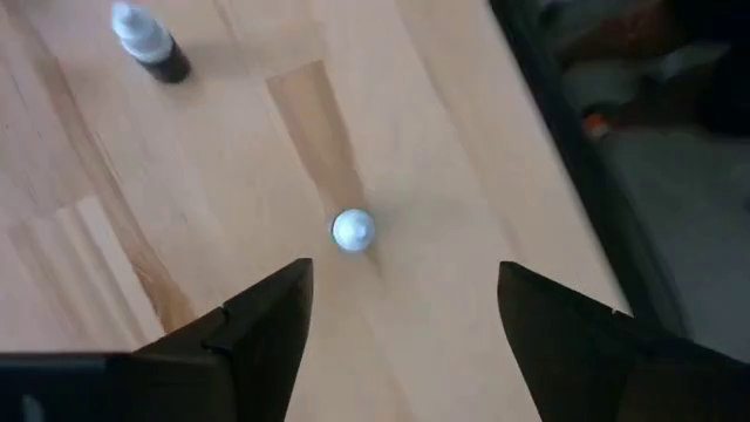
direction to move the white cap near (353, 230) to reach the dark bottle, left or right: left
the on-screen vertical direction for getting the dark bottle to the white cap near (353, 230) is down
